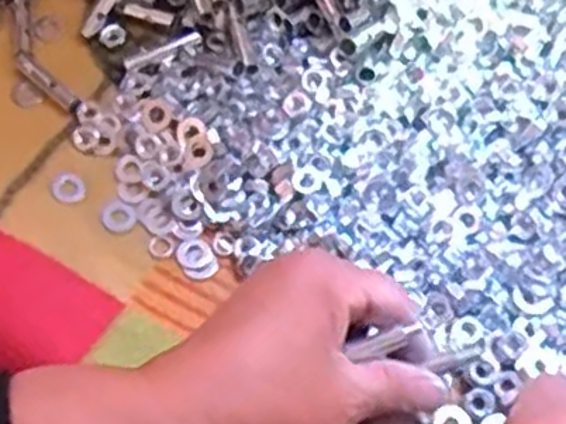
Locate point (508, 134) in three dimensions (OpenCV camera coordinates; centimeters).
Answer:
(10.5, -3.6, 40.9)

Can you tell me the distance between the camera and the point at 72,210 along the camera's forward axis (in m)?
0.43

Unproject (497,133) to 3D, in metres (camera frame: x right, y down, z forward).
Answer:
(0.101, -0.037, 0.410)

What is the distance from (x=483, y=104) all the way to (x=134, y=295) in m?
0.19

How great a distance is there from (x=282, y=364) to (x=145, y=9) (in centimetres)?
26.1

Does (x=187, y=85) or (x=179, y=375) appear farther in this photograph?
(x=187, y=85)

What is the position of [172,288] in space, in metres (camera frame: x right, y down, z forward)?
(-0.053, 0.037, 0.414)

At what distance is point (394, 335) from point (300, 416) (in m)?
0.06

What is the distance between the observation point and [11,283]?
0.40m

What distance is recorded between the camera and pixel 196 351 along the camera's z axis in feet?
1.05

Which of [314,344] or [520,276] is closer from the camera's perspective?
[314,344]

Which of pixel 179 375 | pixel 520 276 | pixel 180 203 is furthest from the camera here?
pixel 180 203

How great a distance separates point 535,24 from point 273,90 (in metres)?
0.13

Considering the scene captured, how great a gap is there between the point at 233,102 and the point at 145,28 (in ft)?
0.28

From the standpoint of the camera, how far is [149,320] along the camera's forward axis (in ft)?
1.32

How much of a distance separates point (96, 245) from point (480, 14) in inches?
8.43

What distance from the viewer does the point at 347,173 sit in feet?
1.37

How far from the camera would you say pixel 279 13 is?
47.3 cm

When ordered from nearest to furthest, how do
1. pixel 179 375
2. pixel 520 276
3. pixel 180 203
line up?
1. pixel 179 375
2. pixel 520 276
3. pixel 180 203

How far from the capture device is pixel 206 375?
30.9 cm

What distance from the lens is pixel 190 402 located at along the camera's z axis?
303 millimetres

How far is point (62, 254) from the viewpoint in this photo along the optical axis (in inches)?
16.33

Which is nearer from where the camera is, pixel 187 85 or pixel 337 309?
pixel 337 309
